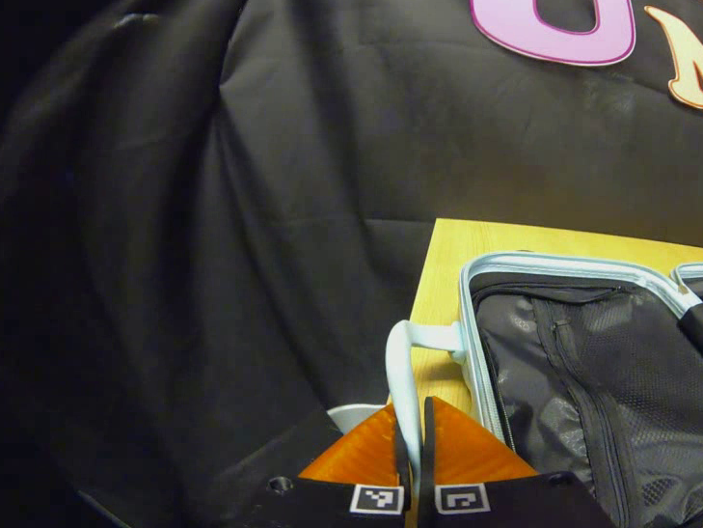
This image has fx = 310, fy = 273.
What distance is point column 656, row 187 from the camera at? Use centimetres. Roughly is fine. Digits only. 32
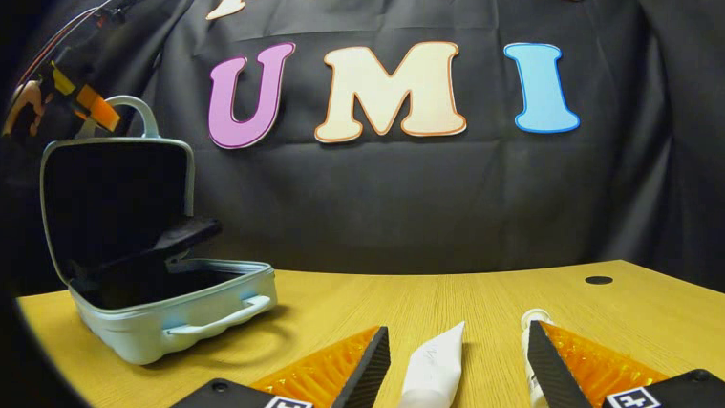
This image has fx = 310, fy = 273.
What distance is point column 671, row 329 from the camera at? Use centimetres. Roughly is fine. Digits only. 20
